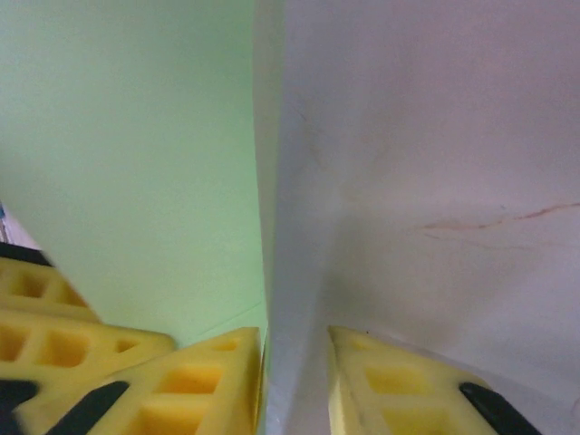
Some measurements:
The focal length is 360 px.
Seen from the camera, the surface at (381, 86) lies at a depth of 0.09m.
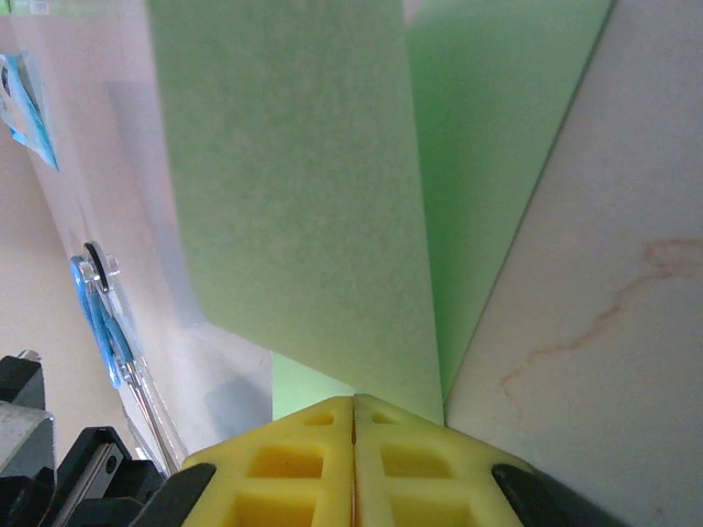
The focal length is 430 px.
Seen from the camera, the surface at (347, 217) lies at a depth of 0.08m.
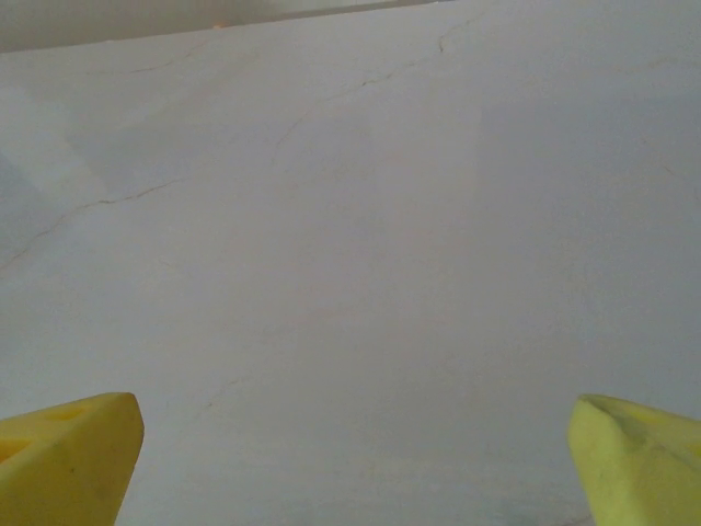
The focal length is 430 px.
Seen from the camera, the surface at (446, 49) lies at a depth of 0.31m.
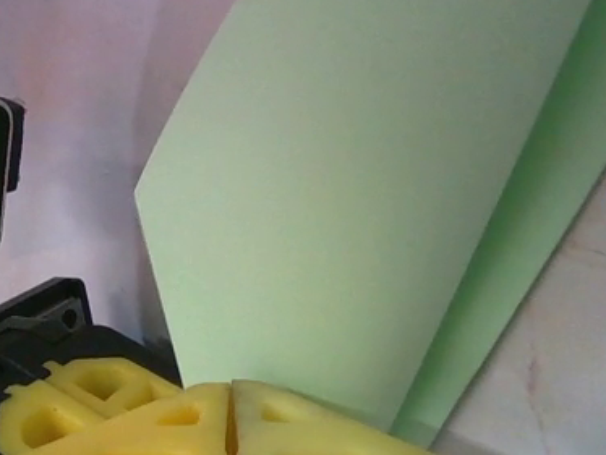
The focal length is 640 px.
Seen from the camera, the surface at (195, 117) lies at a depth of 0.13m.
